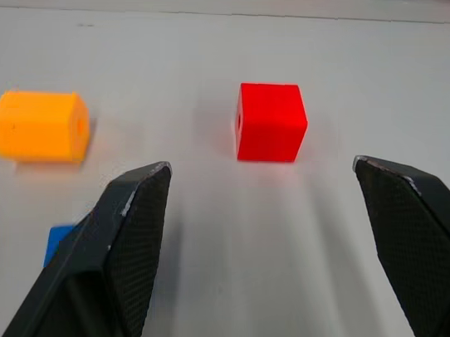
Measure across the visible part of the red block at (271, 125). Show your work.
True size: about 3.9 cm
Endpoints: (270, 162), (273, 84)
Size in pixels = sqrt((273 - 270)^2 + (162 - 84)^2) = 78 px
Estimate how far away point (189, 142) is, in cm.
17.6
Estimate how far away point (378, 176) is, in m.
0.088
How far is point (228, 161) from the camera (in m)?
0.171
